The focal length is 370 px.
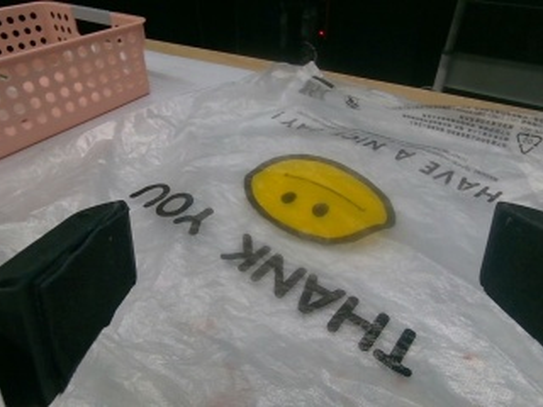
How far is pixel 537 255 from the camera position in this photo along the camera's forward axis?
0.242ft

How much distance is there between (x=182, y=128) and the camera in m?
0.378

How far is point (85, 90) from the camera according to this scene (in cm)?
38.1

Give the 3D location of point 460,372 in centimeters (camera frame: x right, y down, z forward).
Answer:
(9.1, 8.1, 17.4)

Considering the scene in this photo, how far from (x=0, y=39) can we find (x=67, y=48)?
0.206 metres

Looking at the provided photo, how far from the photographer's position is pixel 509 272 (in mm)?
81

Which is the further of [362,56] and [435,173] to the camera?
[362,56]

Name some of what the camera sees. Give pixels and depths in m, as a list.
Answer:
- bag (318, 280): 0.221 m
- basket (29, 77): 0.332 m

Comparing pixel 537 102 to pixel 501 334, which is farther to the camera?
pixel 537 102

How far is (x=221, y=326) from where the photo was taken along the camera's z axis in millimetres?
199

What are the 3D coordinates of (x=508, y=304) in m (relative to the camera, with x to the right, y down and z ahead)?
(0.054, 0.023, 0.082)

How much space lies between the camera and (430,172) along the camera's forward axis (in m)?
0.289

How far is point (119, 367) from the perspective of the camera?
18.3 cm

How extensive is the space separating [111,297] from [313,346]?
134 mm

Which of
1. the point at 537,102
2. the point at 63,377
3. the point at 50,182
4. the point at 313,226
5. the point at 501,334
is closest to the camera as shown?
the point at 63,377

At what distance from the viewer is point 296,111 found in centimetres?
38.2

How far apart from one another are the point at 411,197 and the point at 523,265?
0.202m

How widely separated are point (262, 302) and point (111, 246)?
0.469 feet
